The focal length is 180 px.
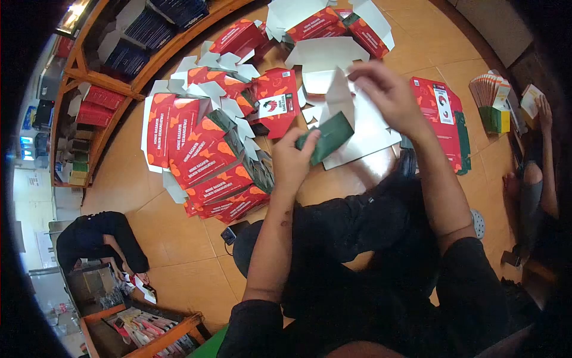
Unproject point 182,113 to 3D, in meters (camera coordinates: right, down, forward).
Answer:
(-0.230, -0.140, 0.316)

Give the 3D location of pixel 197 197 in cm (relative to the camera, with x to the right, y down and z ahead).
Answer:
(-23.3, 4.1, 40.6)

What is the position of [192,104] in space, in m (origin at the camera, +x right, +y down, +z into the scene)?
(-0.210, -0.160, 0.320)

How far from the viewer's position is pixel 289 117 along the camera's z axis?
0.519 m

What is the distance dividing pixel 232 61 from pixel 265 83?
0.139 metres

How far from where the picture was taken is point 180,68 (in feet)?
1.454

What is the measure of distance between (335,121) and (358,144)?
25.8 centimetres

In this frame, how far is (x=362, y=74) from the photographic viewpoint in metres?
0.218

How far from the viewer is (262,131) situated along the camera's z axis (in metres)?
0.592

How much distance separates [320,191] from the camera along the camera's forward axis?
23.30 inches

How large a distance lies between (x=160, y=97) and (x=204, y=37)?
0.923 meters

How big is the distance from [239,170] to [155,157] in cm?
20.7

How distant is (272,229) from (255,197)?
0.516ft

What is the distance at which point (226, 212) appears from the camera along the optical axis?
0.475 metres

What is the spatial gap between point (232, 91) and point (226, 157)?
7.44 inches

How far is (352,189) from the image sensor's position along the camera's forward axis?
1.885ft

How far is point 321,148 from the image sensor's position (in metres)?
0.344

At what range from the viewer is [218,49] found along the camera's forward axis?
1.492ft
